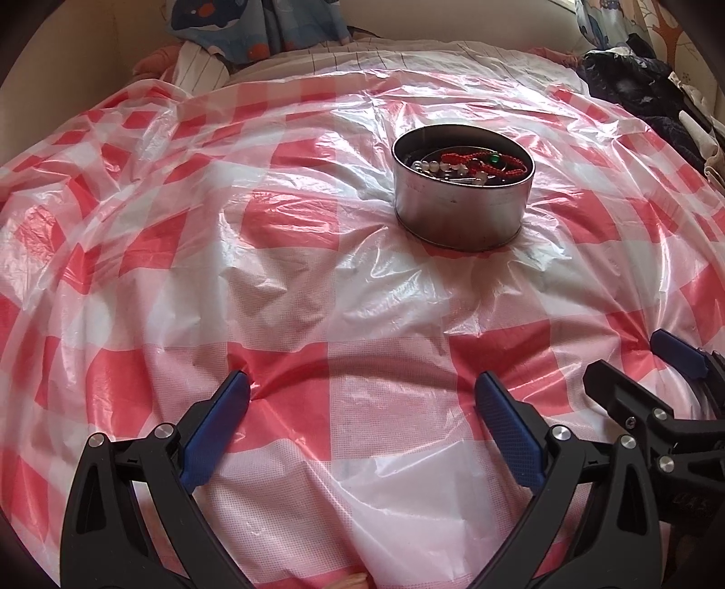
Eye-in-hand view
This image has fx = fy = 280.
Prompt: depth of the spot at pixel (318, 196)
(Unit: cm)
Response: 17.7

Prompt: Estimate depth: the spot at pixel (506, 373). (Unit: cm)
Response: 11.4

Prompt: Find the distance between the spot at pixel (403, 295) and the spot at pixel (365, 307). (Unit: cm)
Response: 2.0

Prompt: How far is the spot at pixel (161, 207) beyond the spot at pixel (364, 389) as seen from the camera (cm)?
Response: 6.7

